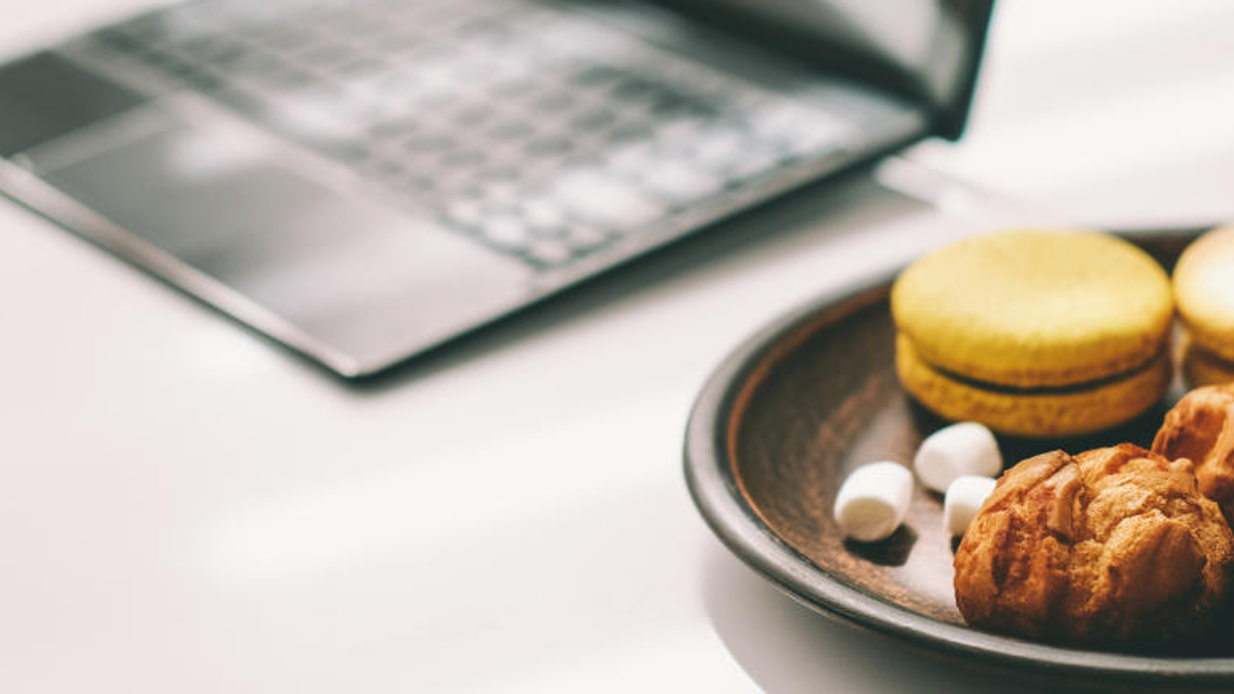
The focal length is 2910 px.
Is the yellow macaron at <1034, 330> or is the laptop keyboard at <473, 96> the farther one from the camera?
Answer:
I'd go with the laptop keyboard.
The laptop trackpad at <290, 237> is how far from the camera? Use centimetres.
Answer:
Approximately 65.8 centimetres.
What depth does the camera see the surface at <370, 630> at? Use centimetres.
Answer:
About 54.6 centimetres.
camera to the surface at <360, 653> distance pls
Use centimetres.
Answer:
The depth is 54.0 centimetres.
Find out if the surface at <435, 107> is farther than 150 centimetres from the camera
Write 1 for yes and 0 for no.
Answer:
0
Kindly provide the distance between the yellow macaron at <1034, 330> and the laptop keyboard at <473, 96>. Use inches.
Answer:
~8.2 inches
